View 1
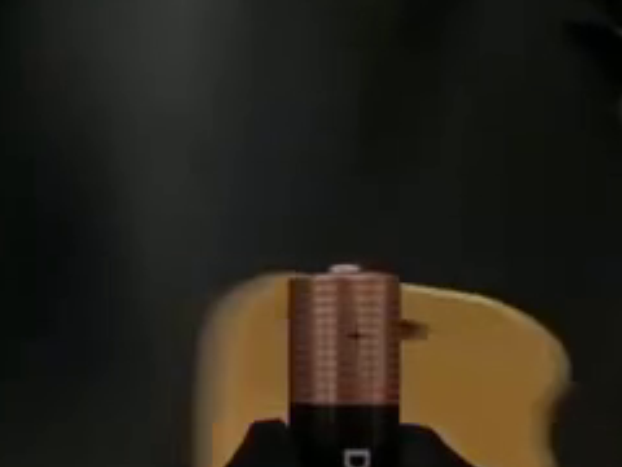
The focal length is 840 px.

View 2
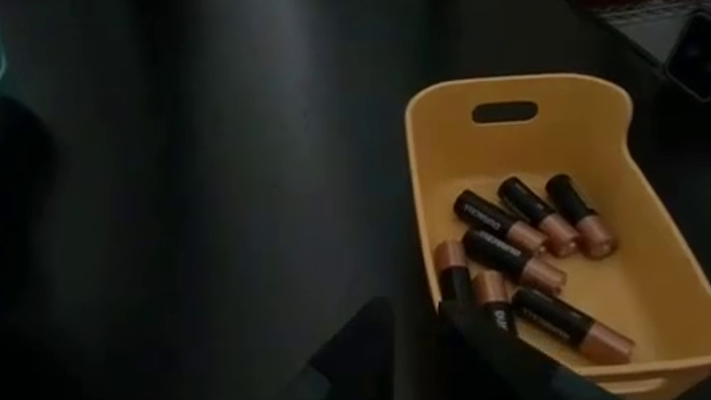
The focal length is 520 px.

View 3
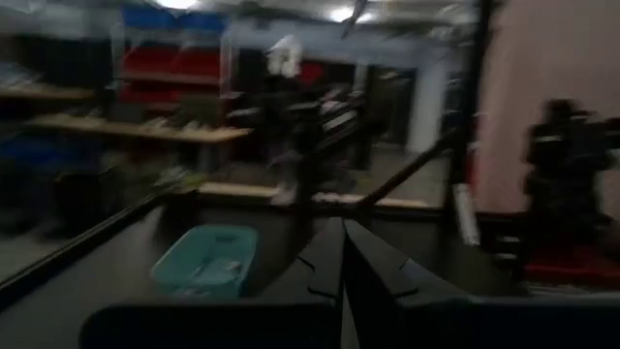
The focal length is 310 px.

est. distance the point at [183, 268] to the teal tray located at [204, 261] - 1.9 inches.
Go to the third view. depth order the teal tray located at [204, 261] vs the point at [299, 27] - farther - The point at [299, 27].
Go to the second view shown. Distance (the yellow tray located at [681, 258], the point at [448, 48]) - 10.0 inches.
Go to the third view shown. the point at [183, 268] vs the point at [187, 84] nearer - The point at [183, 268].
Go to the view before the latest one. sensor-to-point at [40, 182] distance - 12.4 inches.
